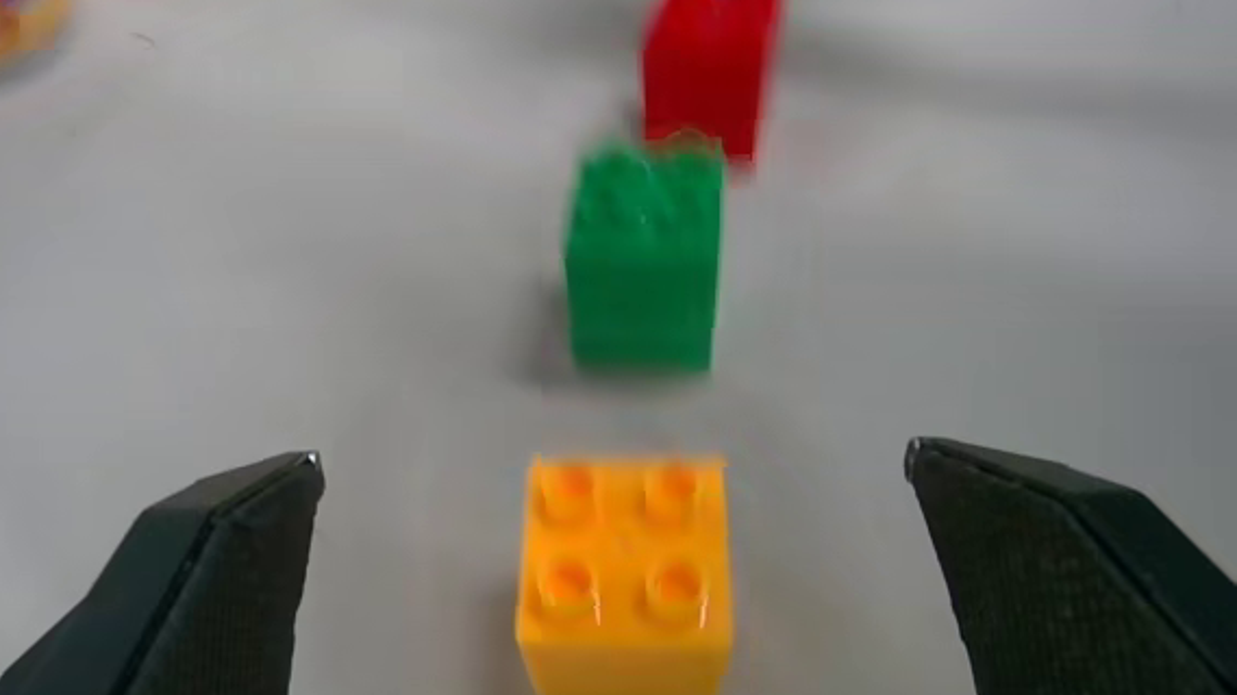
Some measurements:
Prompt: First claim: the red cube at pixel 711,31 is nearer the camera than the yellow-orange cube at pixel 625,617. Second claim: the yellow-orange cube at pixel 625,617 is nearer the camera than the red cube at pixel 711,31. Which is false, the first claim or the second claim?
(1) the second claim
(2) the first claim
Response: (2) the first claim

Prompt: Sweeping your gaze up the frame from its lower edge, which would you notice first, the green cube at pixel 644,209 or the yellow-orange cube at pixel 625,617?
(1) the green cube
(2) the yellow-orange cube
Response: (2) the yellow-orange cube

Prompt: Would a stick that only spans the distance from the camera to the yellow-orange cube at pixel 625,617 be long enough to touch the red cube at pixel 711,31 from the camera?
(1) no
(2) yes
Response: (1) no

